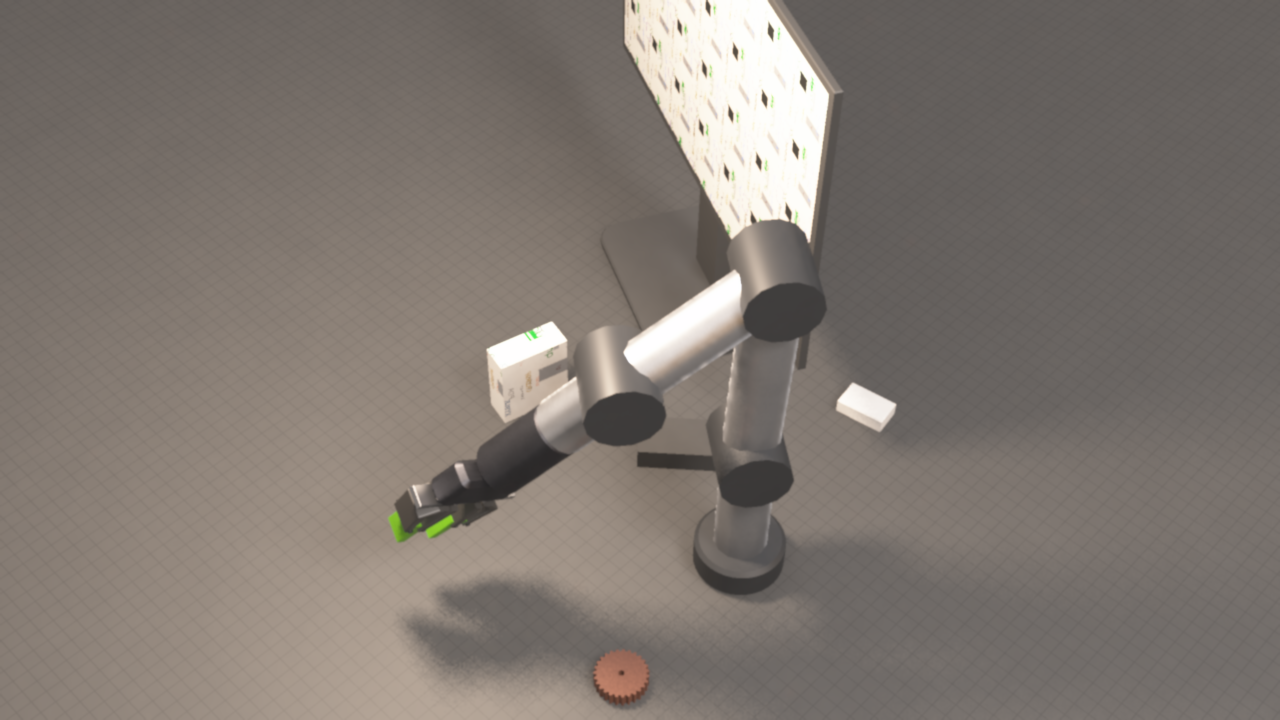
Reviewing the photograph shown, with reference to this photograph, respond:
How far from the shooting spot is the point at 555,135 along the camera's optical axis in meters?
1.920

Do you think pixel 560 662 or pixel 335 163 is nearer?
pixel 560 662

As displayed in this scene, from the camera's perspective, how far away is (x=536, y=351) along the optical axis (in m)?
1.570

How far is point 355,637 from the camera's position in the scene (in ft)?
4.733

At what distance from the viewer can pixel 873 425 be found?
1613 millimetres

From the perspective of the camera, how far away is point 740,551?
1.455 metres

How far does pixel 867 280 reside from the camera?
1.762m

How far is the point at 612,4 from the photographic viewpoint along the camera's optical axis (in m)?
2.102

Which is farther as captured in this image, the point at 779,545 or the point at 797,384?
the point at 797,384

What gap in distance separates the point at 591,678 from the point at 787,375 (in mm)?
337

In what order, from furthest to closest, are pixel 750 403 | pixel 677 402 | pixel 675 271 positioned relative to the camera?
pixel 675 271, pixel 677 402, pixel 750 403

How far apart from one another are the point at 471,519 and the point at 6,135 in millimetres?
879

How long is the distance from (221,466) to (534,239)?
439mm

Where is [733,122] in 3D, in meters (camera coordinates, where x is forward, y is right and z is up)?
(1.506, 0.087, 0.222)

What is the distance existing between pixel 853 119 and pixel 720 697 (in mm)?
821

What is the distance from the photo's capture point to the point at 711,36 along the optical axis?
4.956 ft

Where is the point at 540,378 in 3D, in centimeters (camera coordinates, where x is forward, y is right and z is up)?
(159.8, -9.9, -1.8)
